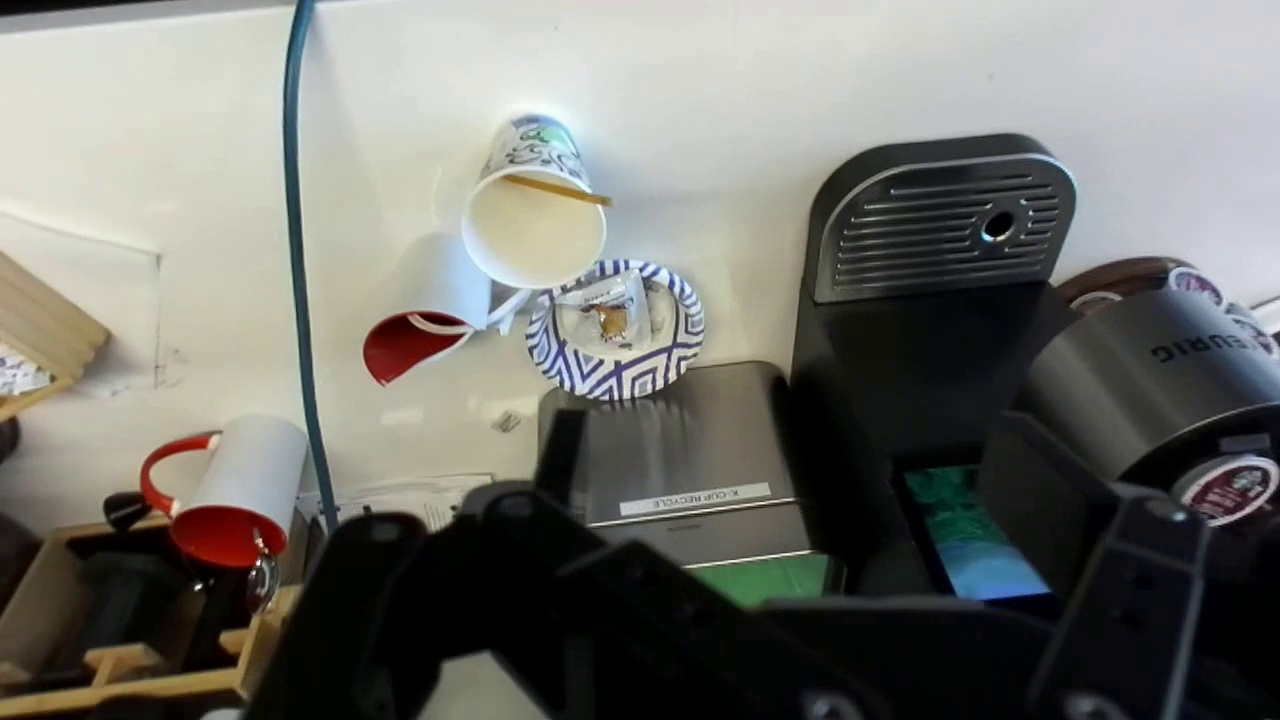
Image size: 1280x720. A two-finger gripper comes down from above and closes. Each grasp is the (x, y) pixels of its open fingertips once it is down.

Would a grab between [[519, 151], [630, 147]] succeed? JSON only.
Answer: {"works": false, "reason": "slips"}

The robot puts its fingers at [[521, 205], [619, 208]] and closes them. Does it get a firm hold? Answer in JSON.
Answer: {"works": true}

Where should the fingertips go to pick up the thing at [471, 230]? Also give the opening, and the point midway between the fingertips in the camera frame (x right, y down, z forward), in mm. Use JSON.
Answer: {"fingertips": [[463, 168], [612, 189]], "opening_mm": 90, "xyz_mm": [-64, -111, 446]}

